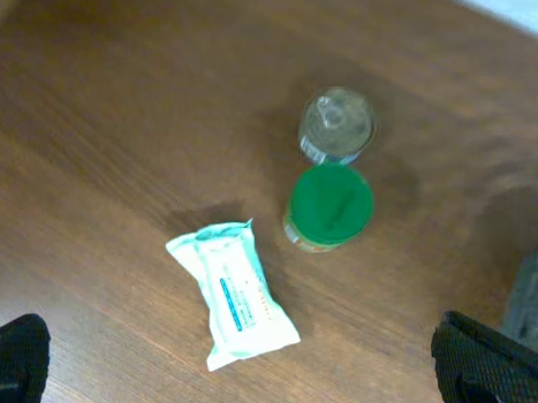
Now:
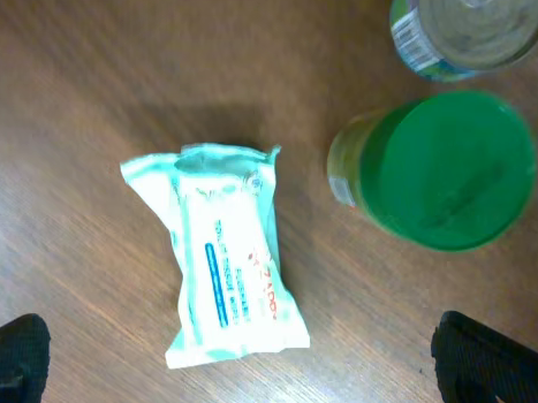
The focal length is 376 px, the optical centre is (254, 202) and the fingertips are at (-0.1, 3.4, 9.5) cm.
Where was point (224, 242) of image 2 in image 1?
[230, 276]
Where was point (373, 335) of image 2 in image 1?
[346, 332]
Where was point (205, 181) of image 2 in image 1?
[213, 243]
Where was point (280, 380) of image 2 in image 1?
[289, 377]
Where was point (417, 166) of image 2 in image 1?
[312, 201]
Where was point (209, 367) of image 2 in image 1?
[237, 375]
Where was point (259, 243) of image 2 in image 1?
[251, 274]
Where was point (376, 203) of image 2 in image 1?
[300, 227]
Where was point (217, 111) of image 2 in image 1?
[214, 209]
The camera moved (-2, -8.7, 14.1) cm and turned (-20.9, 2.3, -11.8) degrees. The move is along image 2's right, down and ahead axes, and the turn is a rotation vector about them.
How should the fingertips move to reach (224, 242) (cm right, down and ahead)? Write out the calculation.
In image 1: (230, 276)
Lens distortion: small
Corrected for the turn = (230, 276) rotated by (20.9, -2.3, 11.8) degrees = (214, 130)
Disparity in y = 130 - 242 = -112 px
Pixels from centre = 130 - 202 = -72 px
Depth = (focal length * move down - pixels from centre * move ahead) / disparity = (376 * (-8.7) - (-72) * 14.1) / (-112) = (-3271.2 - (-1015.2)) / (-112) = -2256 / (-112) = 20.1 cm
Right of the camera = (x - centre x) * depth / focal length = (224 - 254) * 20.1 / 376 = -1.6 cm
Down from the camera = (y - centre y) * depth / focal length = (242 - 202) * 20.1 / 376 = 2.1 cm
From the fingertips = (right, down, depth) - fingertips = (-1.6, 2.1, 20.1) - (-0.1, 3.4, 9.5) = (-1.5, -1.3, 10.6) cm
Between the fingers? no
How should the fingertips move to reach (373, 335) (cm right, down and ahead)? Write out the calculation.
In image 1: (346, 332)
Lens distortion: small
Corrected for the turn = (346, 332) rotated by (20.9, -2.3, 11.8) degrees = (312, 204)
Disparity in y = 204 - 335 = -131 px
Pixels from centre = 204 - 202 = 2 px
Depth = (focal length * move down - pixels from centre * move ahead) / disparity = (376 * (-8.7) - 2 * 14.1) / (-131) = (-3271.2 - 28.2) / (-131) = -3299.4 / (-131) = 25.2 cm
Right of the camera ≈ 8.1 cm
Down from the camera ≈ 9.0 cm
From the fingertips = (right, down, depth) - fingertips = (8.1, 9.0, 25.2) - (-0.1, 3.4, 9.5) = (8.2, 5.6, 15.7) cm
Between the fingers? no
